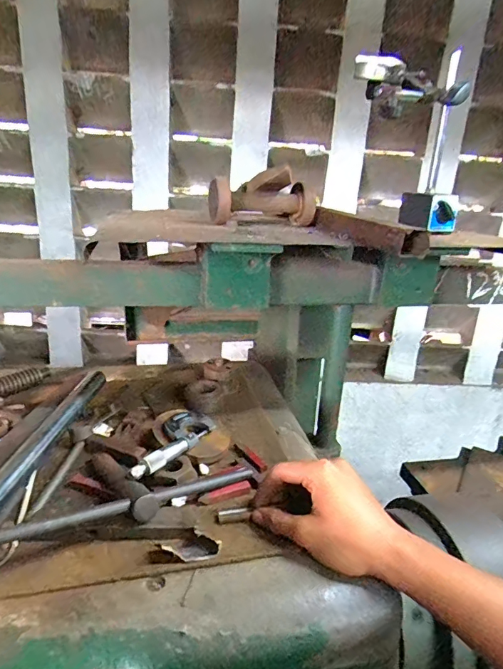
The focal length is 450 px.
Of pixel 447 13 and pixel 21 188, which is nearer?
pixel 447 13

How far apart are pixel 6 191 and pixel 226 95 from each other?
0.760m

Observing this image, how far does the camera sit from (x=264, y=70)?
1.292 meters

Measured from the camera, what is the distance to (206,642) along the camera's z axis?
0.319 m

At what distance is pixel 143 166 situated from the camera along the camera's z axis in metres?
1.385

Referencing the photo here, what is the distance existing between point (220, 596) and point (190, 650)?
0.135 ft

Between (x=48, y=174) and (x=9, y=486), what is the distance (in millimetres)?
1264

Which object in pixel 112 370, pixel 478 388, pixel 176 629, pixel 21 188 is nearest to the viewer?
pixel 176 629

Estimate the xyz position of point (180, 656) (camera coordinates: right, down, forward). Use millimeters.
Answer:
(-51, 230, 314)

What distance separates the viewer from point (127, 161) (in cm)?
138.7

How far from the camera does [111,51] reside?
4.146 ft

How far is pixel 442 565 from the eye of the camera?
337mm

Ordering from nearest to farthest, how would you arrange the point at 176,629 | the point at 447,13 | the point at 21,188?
the point at 176,629 → the point at 447,13 → the point at 21,188

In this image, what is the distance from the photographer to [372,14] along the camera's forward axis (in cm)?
119.5

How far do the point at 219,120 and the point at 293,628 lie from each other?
1340mm

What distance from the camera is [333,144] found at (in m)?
1.337

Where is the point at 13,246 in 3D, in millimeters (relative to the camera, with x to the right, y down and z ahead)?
(-780, -287, 1469)

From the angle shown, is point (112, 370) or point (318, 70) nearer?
point (112, 370)

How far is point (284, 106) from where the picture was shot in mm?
1326

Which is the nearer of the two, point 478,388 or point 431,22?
point 431,22

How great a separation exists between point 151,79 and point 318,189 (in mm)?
579

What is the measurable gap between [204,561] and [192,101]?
1.323 m

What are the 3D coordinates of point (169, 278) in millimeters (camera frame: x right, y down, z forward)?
(-101, -68, 548)
